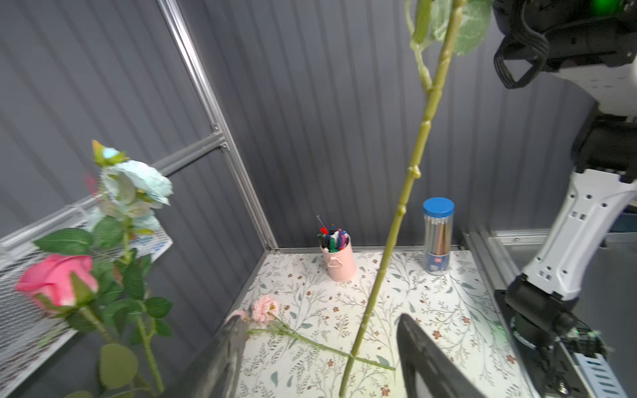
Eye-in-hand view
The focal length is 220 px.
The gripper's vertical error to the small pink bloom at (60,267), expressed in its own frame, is 3.2 inches down.
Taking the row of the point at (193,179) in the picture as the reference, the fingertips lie below it.
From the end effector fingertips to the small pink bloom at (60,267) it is 12.3 inches.
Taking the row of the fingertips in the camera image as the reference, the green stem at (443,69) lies above it.
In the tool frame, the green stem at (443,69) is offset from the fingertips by 1.9 inches right, 3.6 inches up and 1.3 inches forward.
